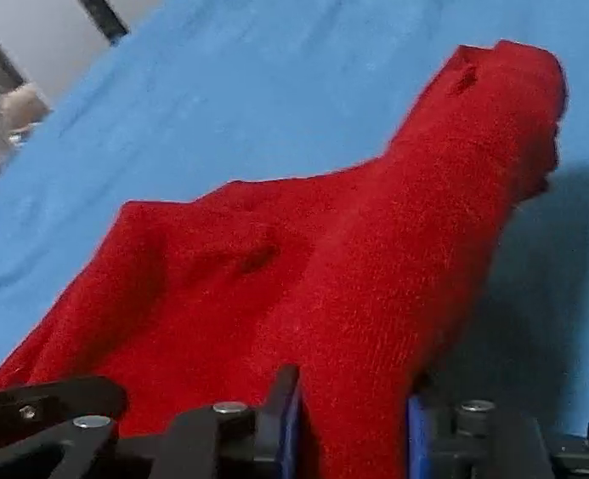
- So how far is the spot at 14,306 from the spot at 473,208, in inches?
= 18.3
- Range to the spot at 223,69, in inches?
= 25.8
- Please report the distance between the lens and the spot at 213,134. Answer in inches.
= 21.6
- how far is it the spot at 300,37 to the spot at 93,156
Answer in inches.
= 10.0
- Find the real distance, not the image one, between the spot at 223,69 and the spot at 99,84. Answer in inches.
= 9.9
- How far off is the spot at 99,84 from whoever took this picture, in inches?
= 32.2
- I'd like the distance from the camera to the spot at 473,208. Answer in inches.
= 6.0
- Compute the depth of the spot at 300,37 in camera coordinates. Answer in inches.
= 24.4
